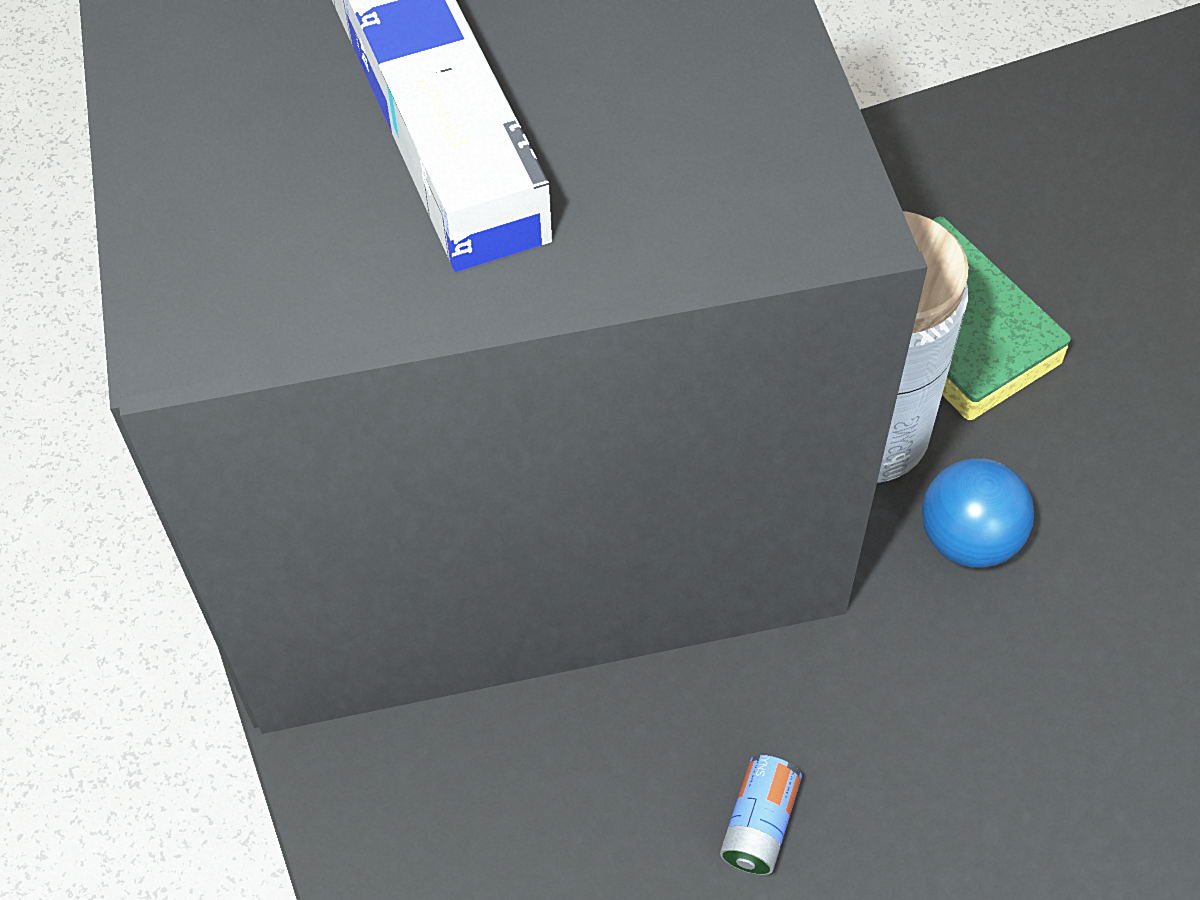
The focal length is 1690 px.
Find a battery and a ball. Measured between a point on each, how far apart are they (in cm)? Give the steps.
Battery: pixel (761, 815), depth ~ 79.4 cm
Ball: pixel (978, 512), depth ~ 85.1 cm
Offset across the image ~ 18.1 cm
Depth offset = 85.1 - 79.4 = 5.7 cm
Total distance = sqrt(offset across the image**2 + depth offset**2) = sqrt(18.1**2 + 5.7**2) = 19.0 cm
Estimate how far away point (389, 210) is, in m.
0.66
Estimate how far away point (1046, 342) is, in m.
0.94
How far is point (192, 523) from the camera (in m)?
0.68
